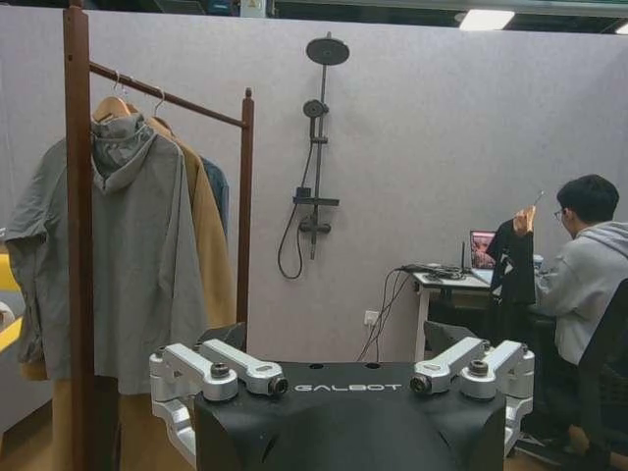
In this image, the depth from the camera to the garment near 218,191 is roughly 1.10 metres.
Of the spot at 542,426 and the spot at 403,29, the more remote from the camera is the spot at 403,29.
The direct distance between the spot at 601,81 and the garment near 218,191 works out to 2.43 metres.
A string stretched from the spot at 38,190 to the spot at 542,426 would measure 2.18 metres.
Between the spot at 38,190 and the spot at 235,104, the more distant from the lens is the spot at 235,104.
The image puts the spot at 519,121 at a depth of 2.31 metres.
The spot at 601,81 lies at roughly 2.27 metres from the camera.
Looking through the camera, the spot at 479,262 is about 2.17 metres away.
